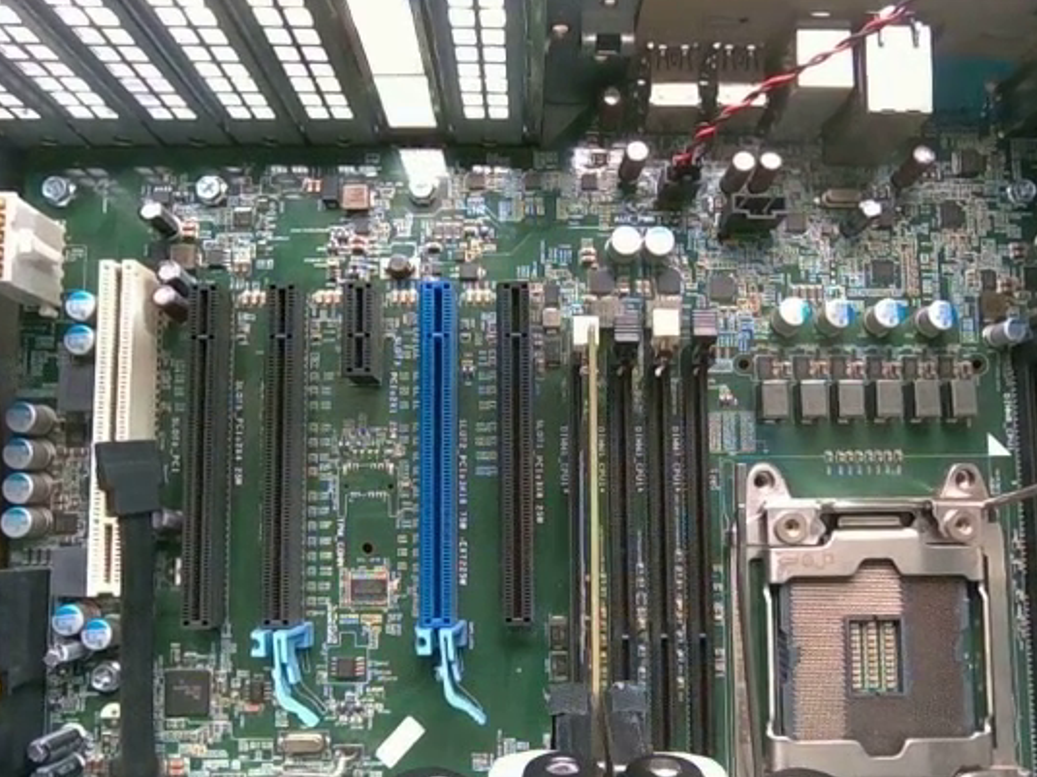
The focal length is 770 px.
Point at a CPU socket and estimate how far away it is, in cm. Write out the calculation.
Position in the image: (873, 601)
Edge pixels: (745, 649), (1012, 649)
Apparent size = 1012 − 745 = 267 px
Actual size ≈ 7.4 cm
Distance from the camera = focal length × actual size ÷ apparent size = 770 × 7.4 ÷ 267 = 21.3 cm
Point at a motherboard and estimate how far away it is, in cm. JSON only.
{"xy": [516, 427], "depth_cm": 20.5}
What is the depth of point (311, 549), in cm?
20.4
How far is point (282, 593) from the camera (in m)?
0.194
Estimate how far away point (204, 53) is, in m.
0.171
